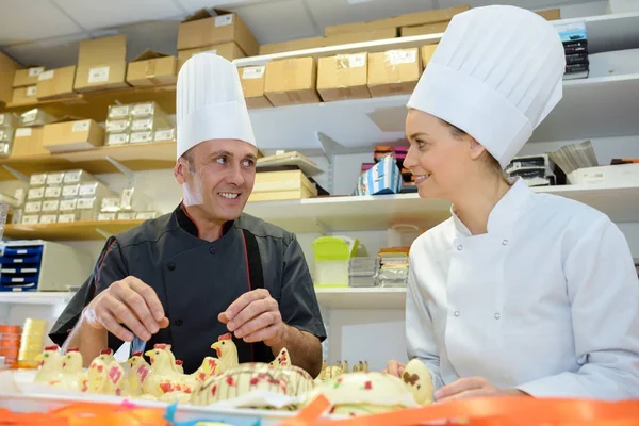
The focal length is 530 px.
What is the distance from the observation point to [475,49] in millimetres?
1199

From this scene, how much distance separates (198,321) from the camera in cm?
145

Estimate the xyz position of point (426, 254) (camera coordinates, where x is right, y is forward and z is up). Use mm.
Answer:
(256, 1273, -98)

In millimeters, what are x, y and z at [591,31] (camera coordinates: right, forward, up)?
(1163, 2279, 776)

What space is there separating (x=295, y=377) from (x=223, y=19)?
8.77 ft

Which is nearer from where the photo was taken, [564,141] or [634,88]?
[634,88]

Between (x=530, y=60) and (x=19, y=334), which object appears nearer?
(x=530, y=60)

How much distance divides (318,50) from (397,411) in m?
2.30

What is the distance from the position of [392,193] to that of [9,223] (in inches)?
94.1

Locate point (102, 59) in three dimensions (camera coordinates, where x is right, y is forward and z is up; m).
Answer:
(-1.29, 3.18, 0.92)

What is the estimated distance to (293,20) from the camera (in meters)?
3.13

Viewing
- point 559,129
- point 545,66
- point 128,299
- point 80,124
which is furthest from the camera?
point 80,124

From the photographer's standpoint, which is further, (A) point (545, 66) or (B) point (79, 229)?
(B) point (79, 229)

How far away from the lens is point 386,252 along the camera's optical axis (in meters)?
2.44

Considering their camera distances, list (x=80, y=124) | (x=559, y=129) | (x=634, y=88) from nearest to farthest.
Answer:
(x=634, y=88)
(x=559, y=129)
(x=80, y=124)

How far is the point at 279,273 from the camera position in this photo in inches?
63.4

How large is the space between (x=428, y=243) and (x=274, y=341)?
17.1 inches

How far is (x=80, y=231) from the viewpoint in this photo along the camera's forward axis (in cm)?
316

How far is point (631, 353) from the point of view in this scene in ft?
2.90

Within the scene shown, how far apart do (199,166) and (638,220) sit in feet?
6.74

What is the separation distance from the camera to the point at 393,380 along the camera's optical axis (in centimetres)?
58

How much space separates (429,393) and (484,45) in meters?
0.84

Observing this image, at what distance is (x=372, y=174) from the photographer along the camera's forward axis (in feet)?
7.92
